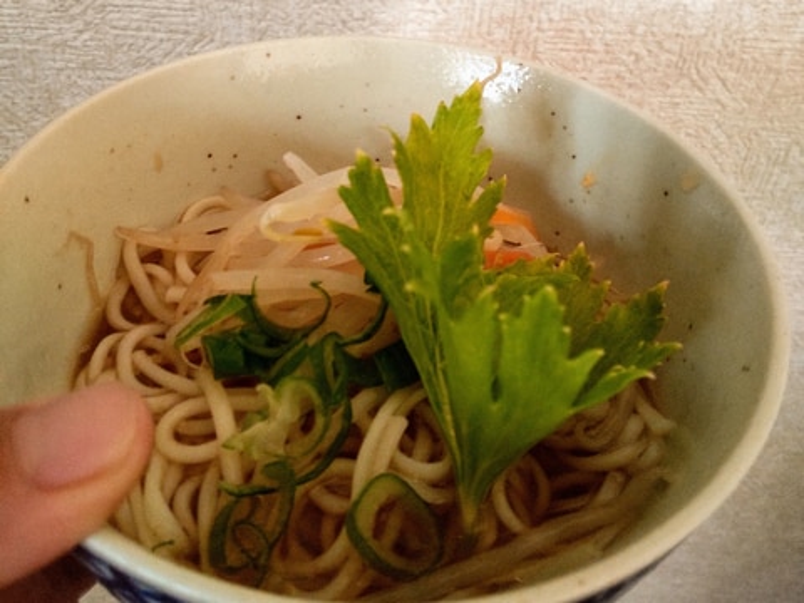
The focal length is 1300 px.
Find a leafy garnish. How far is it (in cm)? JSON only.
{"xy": [481, 312], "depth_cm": 17.3}
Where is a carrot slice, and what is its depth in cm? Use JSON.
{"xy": [513, 218], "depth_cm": 23.5}
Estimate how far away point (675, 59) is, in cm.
25.7
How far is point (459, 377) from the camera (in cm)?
18.0
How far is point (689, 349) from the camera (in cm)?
21.9
